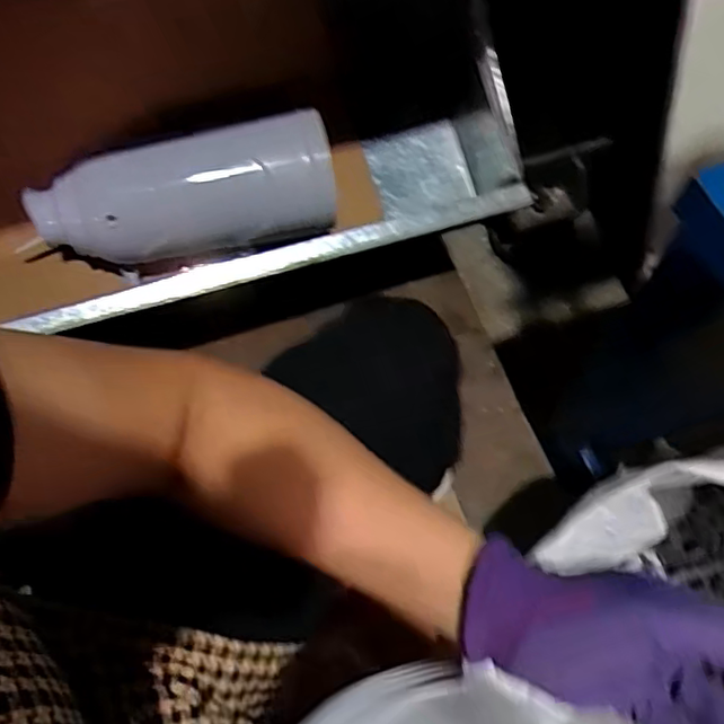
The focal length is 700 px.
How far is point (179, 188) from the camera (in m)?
0.78
